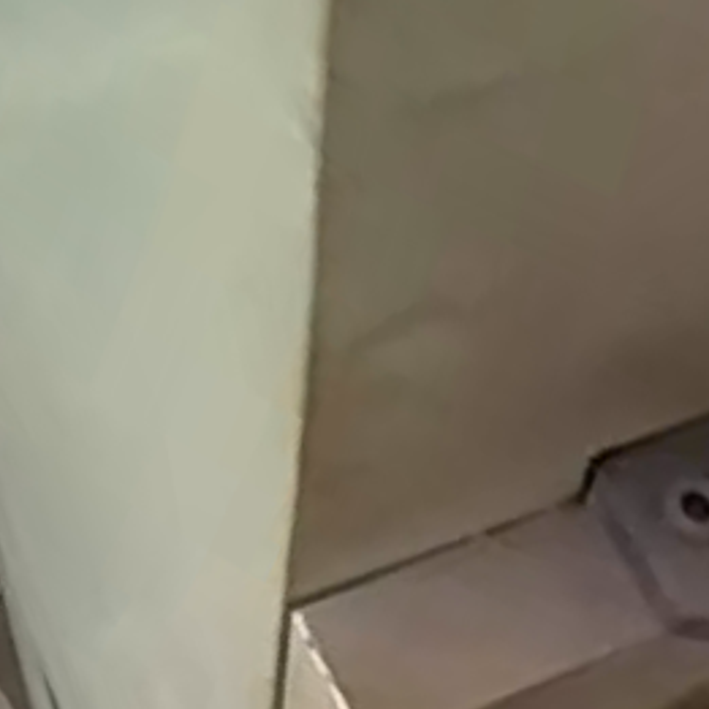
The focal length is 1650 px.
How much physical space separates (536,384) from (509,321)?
0.025m

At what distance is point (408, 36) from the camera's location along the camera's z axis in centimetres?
19.4

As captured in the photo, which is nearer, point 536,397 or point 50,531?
point 536,397

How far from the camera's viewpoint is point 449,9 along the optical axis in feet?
0.636

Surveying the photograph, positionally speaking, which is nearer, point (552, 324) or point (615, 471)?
point (552, 324)

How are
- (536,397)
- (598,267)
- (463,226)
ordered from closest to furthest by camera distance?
(463,226) < (598,267) < (536,397)

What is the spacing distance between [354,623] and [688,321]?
0.081 meters

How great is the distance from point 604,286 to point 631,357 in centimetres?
2.7

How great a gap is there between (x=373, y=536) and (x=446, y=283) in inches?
2.86

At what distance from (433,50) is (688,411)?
0.444 ft

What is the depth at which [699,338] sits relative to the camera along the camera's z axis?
0.291 metres

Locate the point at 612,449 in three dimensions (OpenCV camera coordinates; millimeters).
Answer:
(48, 18, 314)

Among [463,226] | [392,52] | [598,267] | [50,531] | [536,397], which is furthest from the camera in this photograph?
[50,531]

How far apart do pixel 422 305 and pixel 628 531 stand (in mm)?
85

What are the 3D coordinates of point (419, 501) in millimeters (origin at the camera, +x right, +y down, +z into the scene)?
(12, 27, 300)

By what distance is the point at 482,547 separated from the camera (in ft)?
1.045

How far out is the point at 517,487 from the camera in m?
0.311

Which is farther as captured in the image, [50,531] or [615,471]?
[50,531]

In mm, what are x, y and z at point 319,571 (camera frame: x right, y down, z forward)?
(-6, 40, 302)

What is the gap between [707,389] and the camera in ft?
1.018

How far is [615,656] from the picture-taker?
1.018 ft

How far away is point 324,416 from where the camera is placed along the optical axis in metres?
0.258

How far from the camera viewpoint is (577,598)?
0.310m
